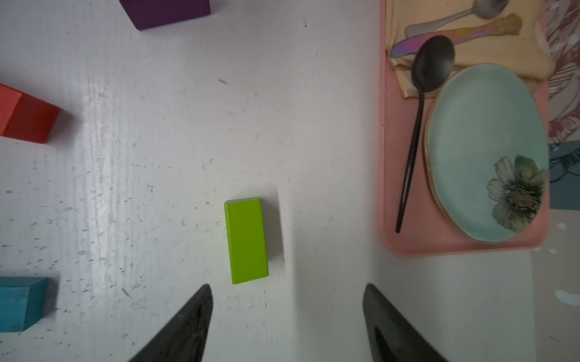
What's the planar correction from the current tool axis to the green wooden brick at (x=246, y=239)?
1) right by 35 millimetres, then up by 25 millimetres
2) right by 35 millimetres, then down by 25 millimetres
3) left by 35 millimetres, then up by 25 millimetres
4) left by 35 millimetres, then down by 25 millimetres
4

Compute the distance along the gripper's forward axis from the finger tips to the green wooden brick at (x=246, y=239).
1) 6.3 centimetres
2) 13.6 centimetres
1

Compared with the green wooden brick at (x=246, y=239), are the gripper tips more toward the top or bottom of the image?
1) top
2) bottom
2

